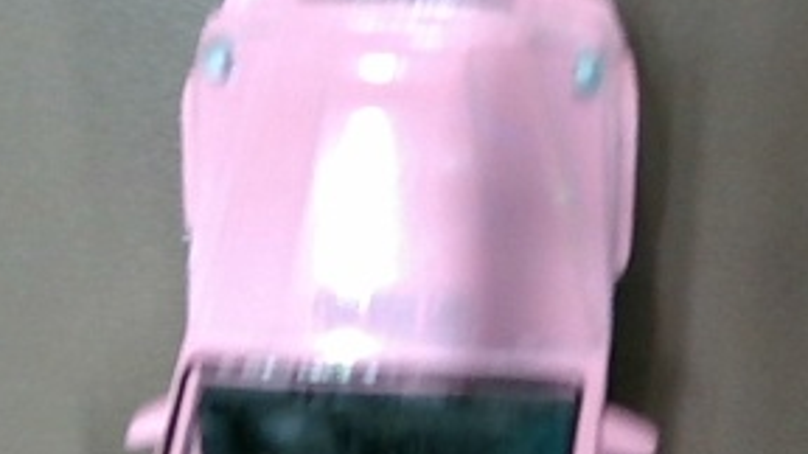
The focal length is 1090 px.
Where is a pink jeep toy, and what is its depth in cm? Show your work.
Position in the image: (382, 432)
Endpoints: (172, 390), (604, 390)
Apparent size = 604 − 172 = 432 px
Actual size ≈ 5.1 cm
Depth = focal length × actual size / apparent size = 1090 × 5.1 / 432 = 12.9 cm
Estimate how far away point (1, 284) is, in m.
0.150
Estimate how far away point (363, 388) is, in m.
0.124
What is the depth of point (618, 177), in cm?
13.9
